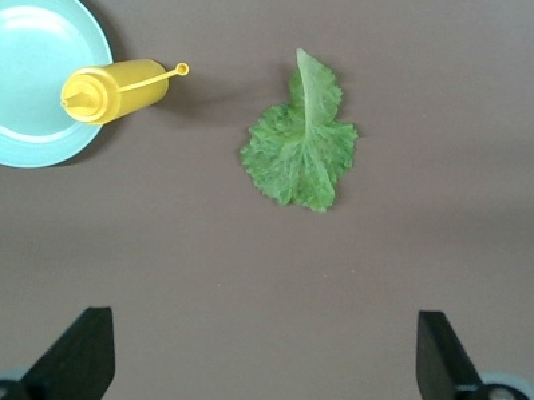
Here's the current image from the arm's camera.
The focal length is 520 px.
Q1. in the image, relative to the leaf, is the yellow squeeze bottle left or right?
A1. Left

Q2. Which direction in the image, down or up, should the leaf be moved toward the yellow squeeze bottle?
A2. Up

